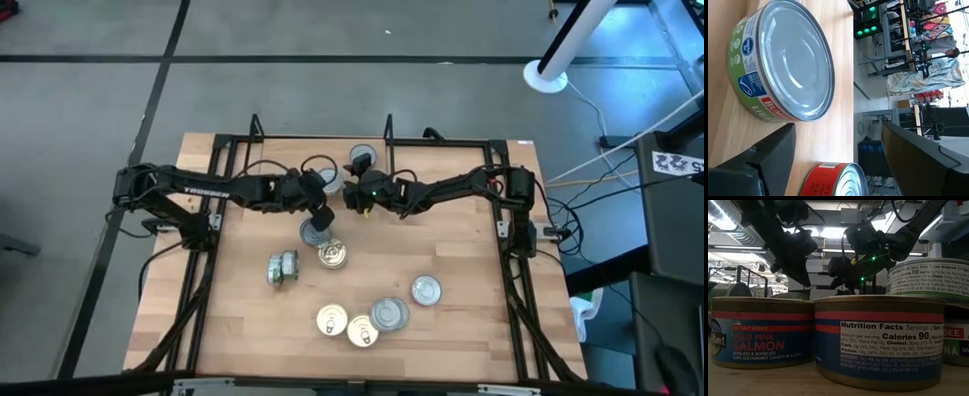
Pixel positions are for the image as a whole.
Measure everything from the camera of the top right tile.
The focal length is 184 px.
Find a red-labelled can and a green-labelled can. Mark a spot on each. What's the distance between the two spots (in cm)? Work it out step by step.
Red-labelled can: at (836, 183), depth ≈ 14.2 cm
Green-labelled can: at (782, 70), depth ≈ 11.0 cm
Offset in the image plane ≈ 8.9 cm
Depth offset = 14.2 - 11.0 = 3.2 cm
Straight-line distance = √(offset in the image plane² + depth offset²) = √(8.9² + 3.2²) = 9.5 cm
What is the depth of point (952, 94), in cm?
373.6
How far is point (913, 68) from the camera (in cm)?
318.4
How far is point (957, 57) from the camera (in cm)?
363.2
